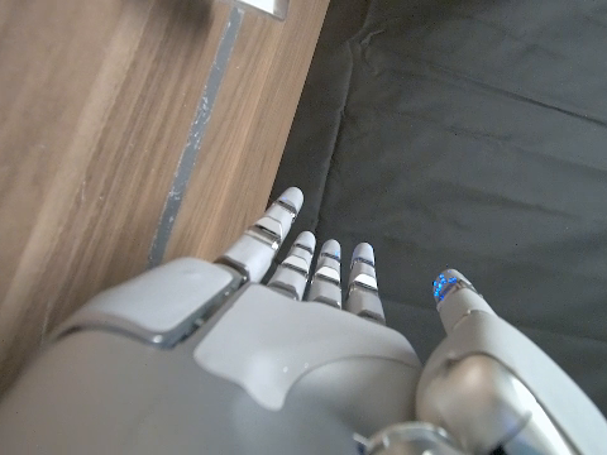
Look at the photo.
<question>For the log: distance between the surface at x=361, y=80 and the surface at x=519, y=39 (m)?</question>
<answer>approximately 0.304m</answer>
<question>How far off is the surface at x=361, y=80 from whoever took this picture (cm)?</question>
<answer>approximately 49.2cm</answer>
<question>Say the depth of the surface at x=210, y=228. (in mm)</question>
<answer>approximately 297mm</answer>
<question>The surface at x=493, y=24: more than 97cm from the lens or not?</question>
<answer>no</answer>
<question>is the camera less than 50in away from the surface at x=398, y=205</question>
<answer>yes</answer>
